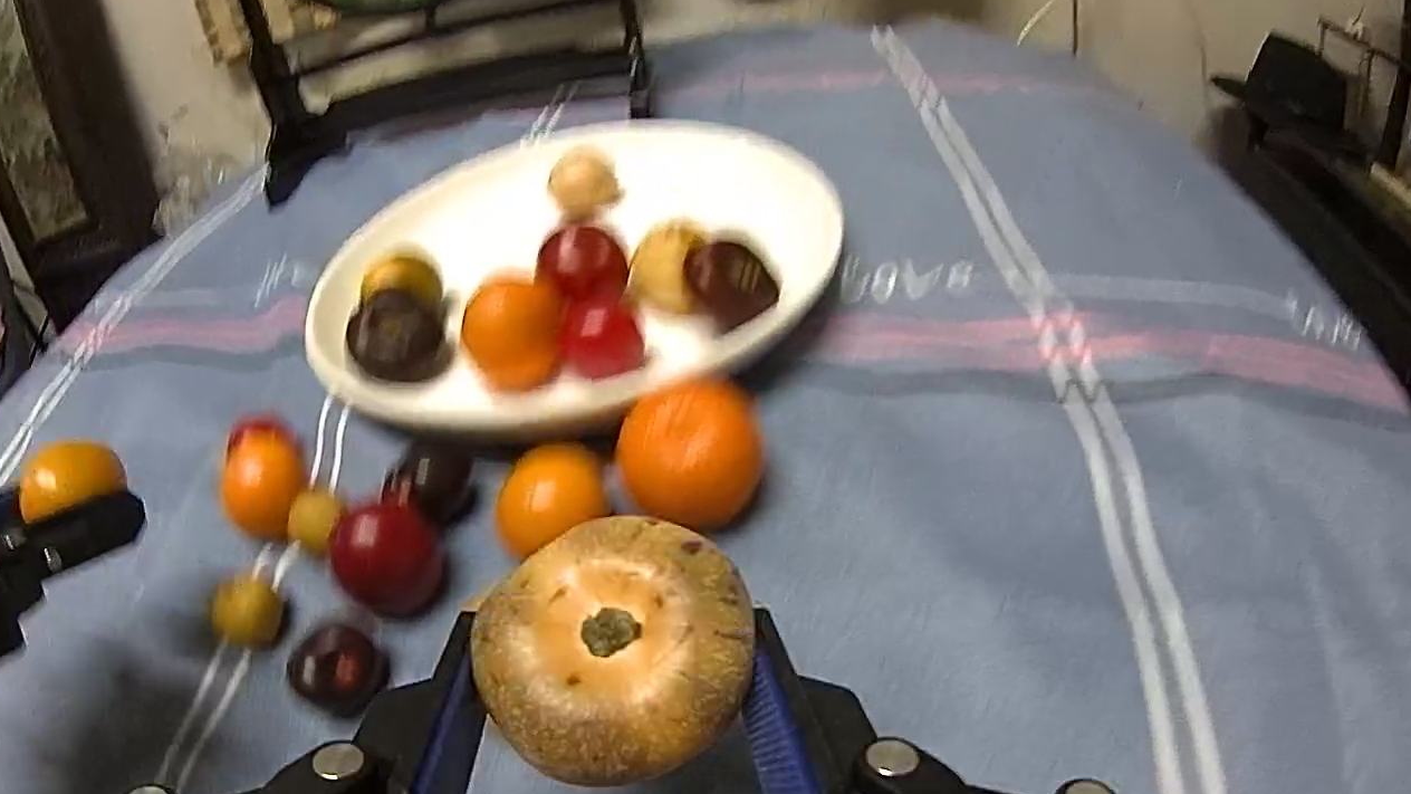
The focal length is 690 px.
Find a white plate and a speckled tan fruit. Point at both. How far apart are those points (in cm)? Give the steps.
White plate: pixel (774, 197), depth: about 32.6 cm
Speckled tan fruit: pixel (614, 662), depth: about 9.8 cm
Difference in the image plane: about 18.0 cm
Depth difference = 32.6 - 9.8 = 22.8 cm
Distance = sqrt(difference in the image plane^2 + depth difference^2) = sqrt(18.0^2 + 22.8^2) = 29.0 cm
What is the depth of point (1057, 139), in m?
0.358
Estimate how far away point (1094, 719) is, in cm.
14.5
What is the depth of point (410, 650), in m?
0.206
